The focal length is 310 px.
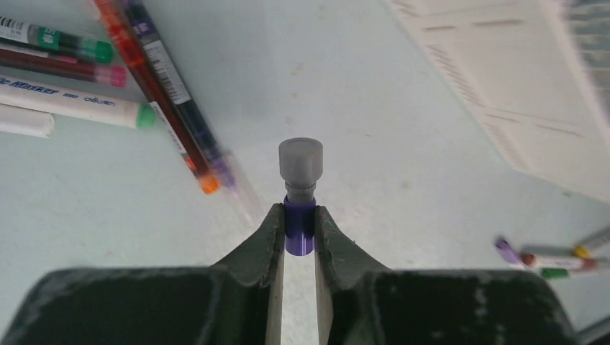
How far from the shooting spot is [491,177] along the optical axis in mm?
264

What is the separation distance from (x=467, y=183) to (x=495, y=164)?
1.20 inches

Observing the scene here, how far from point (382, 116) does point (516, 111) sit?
3.09 inches

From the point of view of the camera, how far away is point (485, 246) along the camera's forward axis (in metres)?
0.30

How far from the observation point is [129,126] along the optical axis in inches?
6.12

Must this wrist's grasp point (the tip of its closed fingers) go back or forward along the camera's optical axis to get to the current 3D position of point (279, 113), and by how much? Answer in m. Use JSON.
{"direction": "forward", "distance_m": 0.034}

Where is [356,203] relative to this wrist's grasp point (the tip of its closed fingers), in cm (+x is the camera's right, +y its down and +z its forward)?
(3.8, 0.4, 7.8)

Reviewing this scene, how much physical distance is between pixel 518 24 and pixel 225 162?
0.515 feet

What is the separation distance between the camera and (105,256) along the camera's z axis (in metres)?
0.18

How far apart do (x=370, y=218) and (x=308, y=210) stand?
0.11m

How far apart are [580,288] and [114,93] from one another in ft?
1.77

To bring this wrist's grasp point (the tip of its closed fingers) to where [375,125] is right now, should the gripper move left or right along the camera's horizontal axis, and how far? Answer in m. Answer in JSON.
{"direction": "right", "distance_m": 0.048}

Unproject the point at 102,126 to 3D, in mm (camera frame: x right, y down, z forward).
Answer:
(-104, -24, 156)

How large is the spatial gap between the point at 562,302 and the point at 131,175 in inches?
19.86

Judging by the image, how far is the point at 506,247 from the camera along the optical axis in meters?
0.30

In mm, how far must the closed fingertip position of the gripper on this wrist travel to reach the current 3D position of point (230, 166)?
61

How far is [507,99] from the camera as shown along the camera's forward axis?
179 mm

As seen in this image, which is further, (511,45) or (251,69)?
(251,69)

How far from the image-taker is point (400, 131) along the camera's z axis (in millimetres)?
216

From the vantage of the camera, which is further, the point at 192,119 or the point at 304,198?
the point at 192,119

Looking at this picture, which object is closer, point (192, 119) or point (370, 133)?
point (192, 119)

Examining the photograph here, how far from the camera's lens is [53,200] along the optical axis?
161mm

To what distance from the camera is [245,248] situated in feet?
0.30

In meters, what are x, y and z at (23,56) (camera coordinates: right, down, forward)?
(-0.120, -0.050, 0.130)

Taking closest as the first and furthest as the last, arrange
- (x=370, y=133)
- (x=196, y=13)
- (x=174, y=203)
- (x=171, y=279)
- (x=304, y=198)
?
1. (x=171, y=279)
2. (x=304, y=198)
3. (x=196, y=13)
4. (x=174, y=203)
5. (x=370, y=133)

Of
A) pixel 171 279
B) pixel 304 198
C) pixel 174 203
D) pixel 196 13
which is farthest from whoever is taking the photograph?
pixel 174 203

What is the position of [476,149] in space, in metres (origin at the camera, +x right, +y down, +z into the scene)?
(0.136, -0.019, 0.247)
